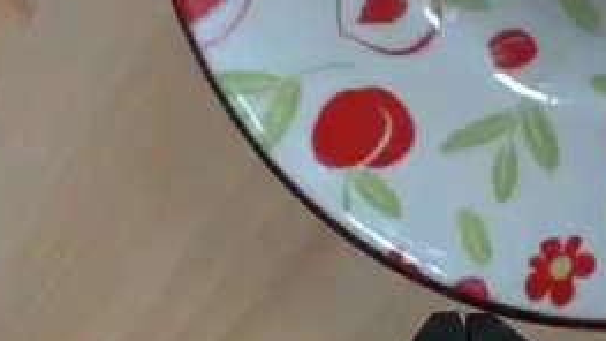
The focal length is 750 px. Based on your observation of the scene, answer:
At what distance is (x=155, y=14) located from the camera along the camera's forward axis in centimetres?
20.2

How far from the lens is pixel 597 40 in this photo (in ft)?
0.423

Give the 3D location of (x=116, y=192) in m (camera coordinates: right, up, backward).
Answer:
(-0.052, -0.007, -0.222)

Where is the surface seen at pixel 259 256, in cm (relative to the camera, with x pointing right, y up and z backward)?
(-1.1, -2.3, -20.4)

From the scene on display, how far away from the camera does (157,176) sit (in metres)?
0.213

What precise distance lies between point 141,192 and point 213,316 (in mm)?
40

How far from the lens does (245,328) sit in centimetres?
21.2

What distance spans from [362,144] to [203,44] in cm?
2.9

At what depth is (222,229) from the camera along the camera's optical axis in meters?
0.207

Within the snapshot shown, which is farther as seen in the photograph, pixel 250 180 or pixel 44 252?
pixel 44 252

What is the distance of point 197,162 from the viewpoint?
0.676 ft

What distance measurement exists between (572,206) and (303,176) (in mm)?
42

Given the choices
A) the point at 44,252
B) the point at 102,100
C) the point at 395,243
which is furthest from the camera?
the point at 44,252

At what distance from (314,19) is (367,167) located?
0.088 feet

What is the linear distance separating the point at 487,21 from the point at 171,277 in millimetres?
124

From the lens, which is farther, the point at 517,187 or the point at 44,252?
the point at 44,252

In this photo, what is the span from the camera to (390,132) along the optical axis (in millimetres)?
125

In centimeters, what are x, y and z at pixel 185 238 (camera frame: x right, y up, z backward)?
(-3.2, -1.9, -21.4)

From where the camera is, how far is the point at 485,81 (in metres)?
0.132

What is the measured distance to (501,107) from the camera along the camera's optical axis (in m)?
0.129

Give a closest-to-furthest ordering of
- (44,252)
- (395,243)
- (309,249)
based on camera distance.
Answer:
(395,243), (309,249), (44,252)

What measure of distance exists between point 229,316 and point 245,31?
0.111 meters

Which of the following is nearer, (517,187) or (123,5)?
(517,187)
